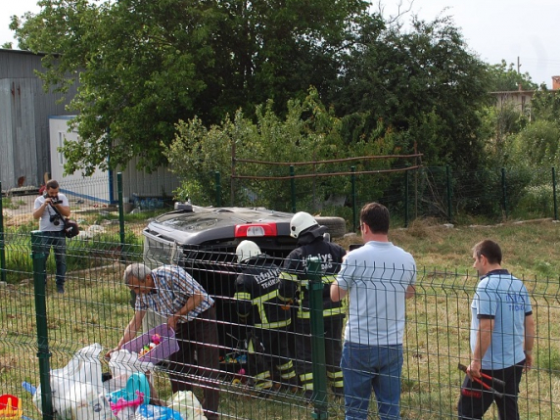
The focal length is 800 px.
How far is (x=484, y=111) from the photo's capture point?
2219 centimetres

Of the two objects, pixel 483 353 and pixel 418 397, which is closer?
pixel 483 353

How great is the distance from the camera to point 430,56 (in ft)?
69.4

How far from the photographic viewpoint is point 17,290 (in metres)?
7.62

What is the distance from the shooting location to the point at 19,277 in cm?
946

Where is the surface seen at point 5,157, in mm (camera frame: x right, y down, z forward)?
(-9938, -1914, 29613)

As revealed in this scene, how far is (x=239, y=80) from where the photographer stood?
2371 cm

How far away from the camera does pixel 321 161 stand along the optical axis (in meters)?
14.8

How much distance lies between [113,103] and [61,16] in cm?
318

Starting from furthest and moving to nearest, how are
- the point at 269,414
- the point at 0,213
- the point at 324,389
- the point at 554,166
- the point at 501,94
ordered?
the point at 501,94
the point at 554,166
the point at 0,213
the point at 269,414
the point at 324,389

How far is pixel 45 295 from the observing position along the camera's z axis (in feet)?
16.9

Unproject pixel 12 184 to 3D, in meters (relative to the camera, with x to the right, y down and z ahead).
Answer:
(-9.55, -0.91, 29.18)

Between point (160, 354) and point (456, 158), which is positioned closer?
point (160, 354)

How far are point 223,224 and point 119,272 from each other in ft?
3.10

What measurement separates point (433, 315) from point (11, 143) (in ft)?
79.5

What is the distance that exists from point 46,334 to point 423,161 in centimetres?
1590

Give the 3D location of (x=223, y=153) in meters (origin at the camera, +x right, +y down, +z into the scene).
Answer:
(-1.00, -1.02, 14.46)

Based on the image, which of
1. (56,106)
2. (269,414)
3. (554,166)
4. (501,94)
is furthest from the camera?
(501,94)

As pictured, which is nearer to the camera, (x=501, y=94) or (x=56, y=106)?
(x=56, y=106)

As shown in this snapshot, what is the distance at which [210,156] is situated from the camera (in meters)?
14.4

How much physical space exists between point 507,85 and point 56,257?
6070cm

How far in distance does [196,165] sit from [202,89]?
8.06m

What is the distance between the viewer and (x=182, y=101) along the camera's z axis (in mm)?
21714
